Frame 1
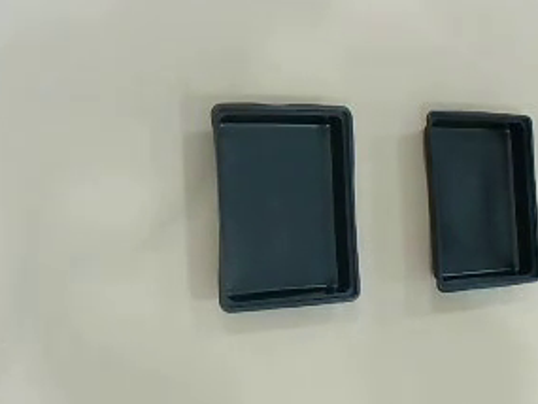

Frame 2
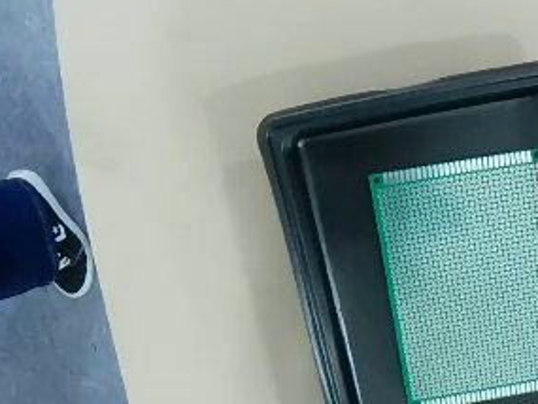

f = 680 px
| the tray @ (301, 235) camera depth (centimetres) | 27.9 |
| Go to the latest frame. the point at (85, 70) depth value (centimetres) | 30.8 |
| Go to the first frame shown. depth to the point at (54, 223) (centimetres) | 60.2 |
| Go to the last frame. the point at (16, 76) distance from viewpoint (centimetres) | 120.1 |
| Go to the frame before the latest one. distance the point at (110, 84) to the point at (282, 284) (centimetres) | 25.3 |
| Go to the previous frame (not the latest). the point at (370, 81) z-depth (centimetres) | 69.9 |
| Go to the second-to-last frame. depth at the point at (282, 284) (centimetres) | 65.9 |
